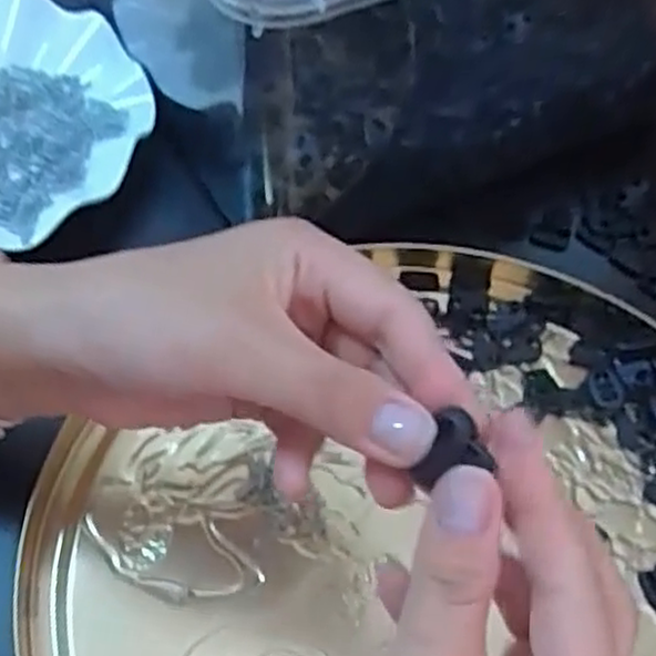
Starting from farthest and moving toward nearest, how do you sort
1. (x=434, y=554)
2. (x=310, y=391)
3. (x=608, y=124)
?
(x=608, y=124), (x=310, y=391), (x=434, y=554)

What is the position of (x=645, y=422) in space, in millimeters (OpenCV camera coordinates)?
(129, 41, 350)

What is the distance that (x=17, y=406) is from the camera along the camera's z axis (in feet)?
0.84

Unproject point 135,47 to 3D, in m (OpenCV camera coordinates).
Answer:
(-0.101, -0.143, 0.442)

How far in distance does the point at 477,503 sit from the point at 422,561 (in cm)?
1.9

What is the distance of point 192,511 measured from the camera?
307 millimetres

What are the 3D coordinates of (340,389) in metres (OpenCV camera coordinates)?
(0.003, 0.017, 0.215)

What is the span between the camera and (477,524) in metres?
0.20

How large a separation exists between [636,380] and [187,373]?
0.22 meters

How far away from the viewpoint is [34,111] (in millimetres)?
429

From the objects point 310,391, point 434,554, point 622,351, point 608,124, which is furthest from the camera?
point 608,124

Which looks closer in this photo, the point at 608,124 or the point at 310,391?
the point at 310,391

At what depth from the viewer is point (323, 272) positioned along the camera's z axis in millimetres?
234

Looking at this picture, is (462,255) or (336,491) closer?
(336,491)

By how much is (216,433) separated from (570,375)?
0.511 ft

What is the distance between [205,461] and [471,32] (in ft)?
0.95

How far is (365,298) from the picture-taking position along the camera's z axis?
23.4 cm

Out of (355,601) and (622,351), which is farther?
(622,351)

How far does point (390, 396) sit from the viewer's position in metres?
0.21

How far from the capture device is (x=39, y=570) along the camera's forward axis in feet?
0.95

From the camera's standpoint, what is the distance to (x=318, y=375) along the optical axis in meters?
0.22

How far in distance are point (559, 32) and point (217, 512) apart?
31.7 centimetres

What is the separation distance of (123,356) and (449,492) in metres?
0.10
